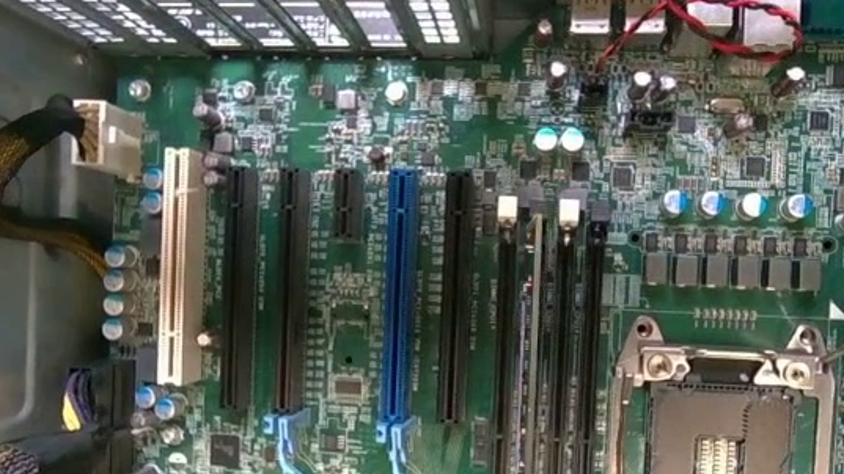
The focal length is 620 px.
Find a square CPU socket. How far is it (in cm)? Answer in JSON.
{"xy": [717, 471], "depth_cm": 21.9}
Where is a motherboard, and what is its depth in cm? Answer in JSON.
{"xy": [423, 297], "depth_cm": 22.9}
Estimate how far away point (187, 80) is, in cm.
23.5
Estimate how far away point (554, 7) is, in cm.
21.9
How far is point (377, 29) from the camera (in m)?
0.21
